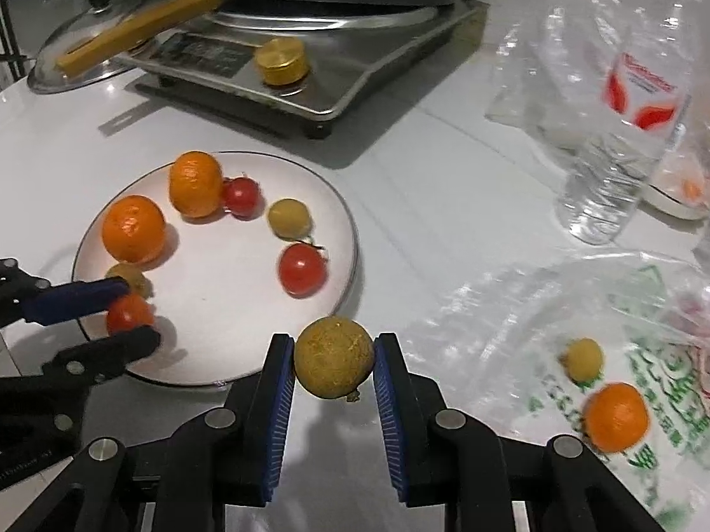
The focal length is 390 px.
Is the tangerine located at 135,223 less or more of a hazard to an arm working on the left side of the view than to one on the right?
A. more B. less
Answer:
A.
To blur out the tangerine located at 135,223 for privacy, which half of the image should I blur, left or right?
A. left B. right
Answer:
A.
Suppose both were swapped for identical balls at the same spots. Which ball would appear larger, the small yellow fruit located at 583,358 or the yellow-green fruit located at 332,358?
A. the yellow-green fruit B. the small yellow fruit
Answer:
A.
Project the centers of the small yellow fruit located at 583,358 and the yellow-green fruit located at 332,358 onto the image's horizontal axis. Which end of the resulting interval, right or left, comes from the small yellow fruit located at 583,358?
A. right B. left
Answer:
A.
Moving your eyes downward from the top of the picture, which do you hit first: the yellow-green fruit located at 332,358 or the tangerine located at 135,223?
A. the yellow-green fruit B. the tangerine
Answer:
B.
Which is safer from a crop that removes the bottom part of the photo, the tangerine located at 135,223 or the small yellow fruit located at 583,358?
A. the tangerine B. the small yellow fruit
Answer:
A.
